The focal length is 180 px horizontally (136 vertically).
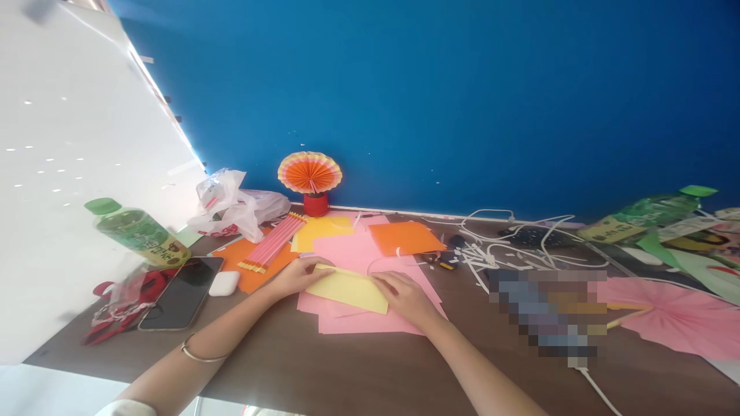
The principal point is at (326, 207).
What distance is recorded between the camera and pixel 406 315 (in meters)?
0.29

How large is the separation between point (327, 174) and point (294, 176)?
0.250ft

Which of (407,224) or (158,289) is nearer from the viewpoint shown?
(158,289)

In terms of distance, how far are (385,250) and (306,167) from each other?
0.31 metres

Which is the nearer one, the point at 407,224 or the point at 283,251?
the point at 283,251

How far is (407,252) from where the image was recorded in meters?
0.43

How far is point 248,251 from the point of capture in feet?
1.37

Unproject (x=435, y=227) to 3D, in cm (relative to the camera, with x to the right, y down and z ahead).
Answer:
(30.6, 7.5, 51.5)

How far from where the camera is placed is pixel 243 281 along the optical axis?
360 mm

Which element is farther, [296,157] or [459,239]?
[459,239]

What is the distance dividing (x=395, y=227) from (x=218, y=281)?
0.43 meters

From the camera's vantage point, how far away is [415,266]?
0.40m

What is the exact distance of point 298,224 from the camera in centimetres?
49.1

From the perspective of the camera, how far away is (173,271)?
374mm

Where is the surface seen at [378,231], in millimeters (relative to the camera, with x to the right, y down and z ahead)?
(138, 82, 484)

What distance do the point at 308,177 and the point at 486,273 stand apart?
0.48m

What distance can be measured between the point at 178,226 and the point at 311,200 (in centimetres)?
34.8

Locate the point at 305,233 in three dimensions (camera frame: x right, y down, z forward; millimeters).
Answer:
(-53, 89, 475)

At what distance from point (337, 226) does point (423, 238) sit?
220mm

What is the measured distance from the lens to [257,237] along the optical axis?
1.398 feet

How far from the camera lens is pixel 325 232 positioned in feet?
1.57
